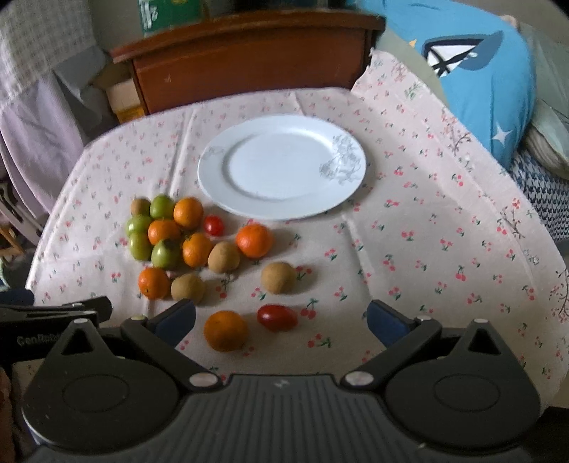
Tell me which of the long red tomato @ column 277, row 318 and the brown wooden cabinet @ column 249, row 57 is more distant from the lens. the brown wooden cabinet
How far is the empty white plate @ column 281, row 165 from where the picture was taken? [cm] 31.4 cm
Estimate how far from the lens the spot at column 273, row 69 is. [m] 0.411 m
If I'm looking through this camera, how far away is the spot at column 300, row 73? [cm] 42.0 cm
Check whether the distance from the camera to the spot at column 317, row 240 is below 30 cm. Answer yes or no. yes
